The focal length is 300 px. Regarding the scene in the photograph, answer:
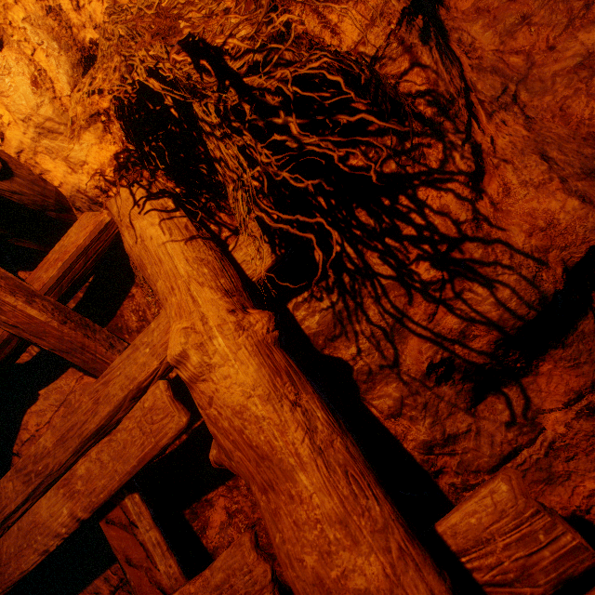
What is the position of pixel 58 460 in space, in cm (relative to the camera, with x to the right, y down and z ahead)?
(-120, 82, 149)

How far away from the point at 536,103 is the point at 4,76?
88.1 inches

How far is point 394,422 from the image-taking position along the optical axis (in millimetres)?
1301

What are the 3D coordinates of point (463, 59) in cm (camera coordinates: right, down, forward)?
(78, -112, 140)

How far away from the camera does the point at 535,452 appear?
1.19m

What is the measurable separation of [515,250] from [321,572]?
50.0 inches

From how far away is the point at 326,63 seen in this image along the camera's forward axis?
1313mm

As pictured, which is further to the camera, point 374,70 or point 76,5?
point 76,5

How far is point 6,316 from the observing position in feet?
4.67

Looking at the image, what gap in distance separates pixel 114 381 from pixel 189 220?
882 millimetres

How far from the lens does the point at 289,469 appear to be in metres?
0.79

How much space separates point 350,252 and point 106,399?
1414mm

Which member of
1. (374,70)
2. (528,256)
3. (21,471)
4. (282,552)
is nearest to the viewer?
(282,552)

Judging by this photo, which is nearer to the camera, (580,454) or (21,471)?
(580,454)

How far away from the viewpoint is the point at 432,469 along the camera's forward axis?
1.26m

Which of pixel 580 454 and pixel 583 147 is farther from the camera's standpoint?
pixel 583 147

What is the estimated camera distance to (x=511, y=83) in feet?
4.53

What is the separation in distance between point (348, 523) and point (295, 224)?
129 cm

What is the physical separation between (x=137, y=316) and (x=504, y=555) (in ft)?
6.72

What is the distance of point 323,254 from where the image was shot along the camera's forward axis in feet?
5.06

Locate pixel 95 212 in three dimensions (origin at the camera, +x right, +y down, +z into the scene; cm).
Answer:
(-105, -44, 154)

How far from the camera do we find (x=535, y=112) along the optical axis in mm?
1343

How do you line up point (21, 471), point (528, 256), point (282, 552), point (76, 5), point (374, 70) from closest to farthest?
1. point (282, 552)
2. point (374, 70)
3. point (528, 256)
4. point (76, 5)
5. point (21, 471)
